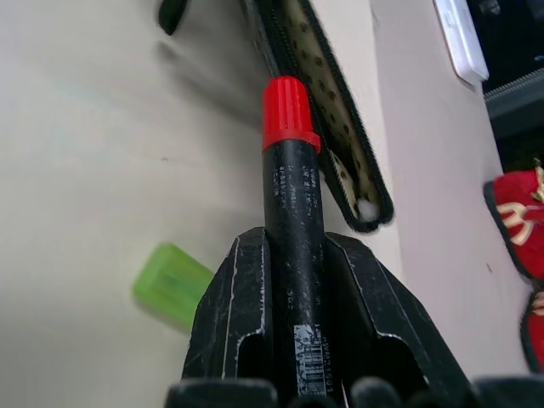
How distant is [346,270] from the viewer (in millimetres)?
71

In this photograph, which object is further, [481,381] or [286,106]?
[286,106]

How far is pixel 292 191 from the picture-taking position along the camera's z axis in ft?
0.299

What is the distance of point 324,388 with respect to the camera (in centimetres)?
6.5

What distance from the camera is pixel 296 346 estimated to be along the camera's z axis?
69mm

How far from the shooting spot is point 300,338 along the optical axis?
0.069 metres

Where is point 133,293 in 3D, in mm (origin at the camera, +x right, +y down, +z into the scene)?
(-58, 39, 144)

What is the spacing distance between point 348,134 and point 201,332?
0.110 metres

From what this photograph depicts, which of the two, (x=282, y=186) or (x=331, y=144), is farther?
(x=331, y=144)

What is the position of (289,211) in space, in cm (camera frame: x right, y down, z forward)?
(0.6, 0.2, 8.8)

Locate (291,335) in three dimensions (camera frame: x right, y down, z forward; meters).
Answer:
(0.005, 0.028, 0.070)

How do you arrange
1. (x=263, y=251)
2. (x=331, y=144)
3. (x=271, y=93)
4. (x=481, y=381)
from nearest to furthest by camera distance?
(x=481, y=381)
(x=263, y=251)
(x=271, y=93)
(x=331, y=144)

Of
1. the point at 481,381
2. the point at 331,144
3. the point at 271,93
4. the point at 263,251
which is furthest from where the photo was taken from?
the point at 331,144

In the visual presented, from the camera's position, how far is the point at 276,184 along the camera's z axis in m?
0.093

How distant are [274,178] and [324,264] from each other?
0.092 feet

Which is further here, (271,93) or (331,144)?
(331,144)

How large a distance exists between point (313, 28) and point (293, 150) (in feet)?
0.177

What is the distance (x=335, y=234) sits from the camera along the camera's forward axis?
3.58 inches

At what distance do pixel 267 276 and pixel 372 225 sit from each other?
88 mm

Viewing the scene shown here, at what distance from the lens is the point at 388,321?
6.0 cm

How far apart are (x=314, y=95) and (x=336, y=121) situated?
1.5 cm

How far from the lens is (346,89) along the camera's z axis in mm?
139

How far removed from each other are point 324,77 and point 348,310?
10.2cm
